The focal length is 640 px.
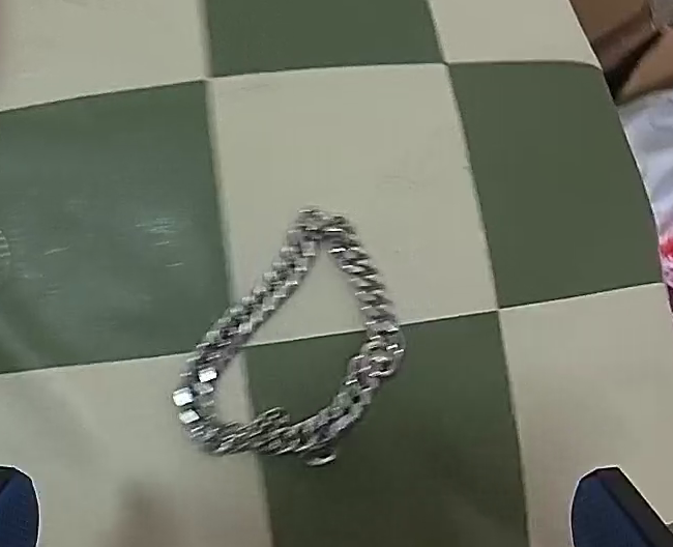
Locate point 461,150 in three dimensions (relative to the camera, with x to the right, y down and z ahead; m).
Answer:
(0.039, -0.038, 0.194)

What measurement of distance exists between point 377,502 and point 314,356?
0.045 m

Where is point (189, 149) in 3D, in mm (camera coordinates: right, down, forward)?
(-42, -36, 181)

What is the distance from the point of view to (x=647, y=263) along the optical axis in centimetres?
19.9

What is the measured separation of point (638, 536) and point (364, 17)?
0.172m

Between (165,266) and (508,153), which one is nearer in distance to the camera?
(165,266)

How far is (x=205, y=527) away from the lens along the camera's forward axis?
6.38 inches

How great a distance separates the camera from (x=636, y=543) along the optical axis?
3.31 inches

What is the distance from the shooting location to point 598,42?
0.609 metres

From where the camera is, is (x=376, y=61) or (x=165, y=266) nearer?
(x=165, y=266)

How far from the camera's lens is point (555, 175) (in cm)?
19.8

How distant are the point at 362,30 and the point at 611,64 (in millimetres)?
530

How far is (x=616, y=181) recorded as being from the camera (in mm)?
202

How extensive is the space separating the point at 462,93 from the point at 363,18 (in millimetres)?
41

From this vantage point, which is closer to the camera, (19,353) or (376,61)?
(19,353)

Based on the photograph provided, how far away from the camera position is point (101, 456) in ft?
0.529

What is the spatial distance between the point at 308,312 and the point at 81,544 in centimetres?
9.2

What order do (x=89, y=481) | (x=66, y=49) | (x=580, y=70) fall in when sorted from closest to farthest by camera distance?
1. (x=89, y=481)
2. (x=66, y=49)
3. (x=580, y=70)

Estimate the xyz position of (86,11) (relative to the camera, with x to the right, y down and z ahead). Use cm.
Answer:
(-8.0, -8.6, 18.4)

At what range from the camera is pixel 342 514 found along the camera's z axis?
16.8 cm

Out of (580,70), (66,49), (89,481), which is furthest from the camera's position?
(580,70)

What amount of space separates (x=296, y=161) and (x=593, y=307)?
103 mm

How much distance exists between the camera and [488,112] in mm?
199
